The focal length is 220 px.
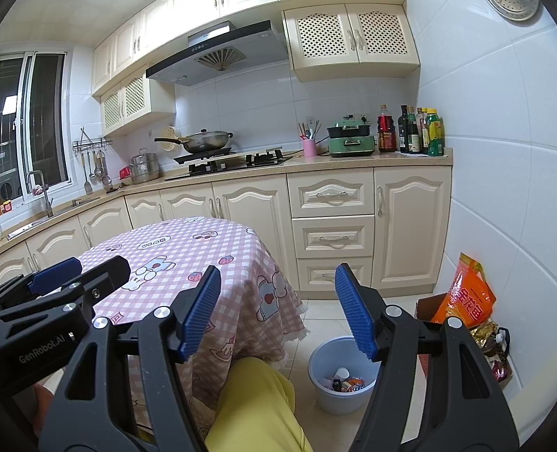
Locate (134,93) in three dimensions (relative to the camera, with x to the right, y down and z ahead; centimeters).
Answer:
(-117.2, -104.4, 129.6)

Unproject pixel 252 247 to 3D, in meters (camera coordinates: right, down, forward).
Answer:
(-0.049, 0.042, 0.431)

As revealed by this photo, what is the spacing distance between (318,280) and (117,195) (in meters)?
1.454

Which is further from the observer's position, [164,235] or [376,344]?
[164,235]

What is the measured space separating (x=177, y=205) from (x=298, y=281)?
2.725 ft

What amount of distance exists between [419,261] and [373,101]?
3.462ft

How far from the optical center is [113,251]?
0.487 metres

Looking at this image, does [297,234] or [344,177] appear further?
[297,234]

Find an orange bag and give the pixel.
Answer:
(465, 296)

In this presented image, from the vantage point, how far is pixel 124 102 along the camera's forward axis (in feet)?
4.420

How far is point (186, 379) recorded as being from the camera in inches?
10.23

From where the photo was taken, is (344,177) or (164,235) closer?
(164,235)

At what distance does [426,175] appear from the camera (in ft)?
2.774

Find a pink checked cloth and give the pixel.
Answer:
(190, 255)

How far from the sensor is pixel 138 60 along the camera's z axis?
1.080m

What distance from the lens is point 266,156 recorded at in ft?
4.283

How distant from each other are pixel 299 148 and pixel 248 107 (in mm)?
491

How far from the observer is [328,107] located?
4.370 feet

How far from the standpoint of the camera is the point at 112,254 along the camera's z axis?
1.541 ft
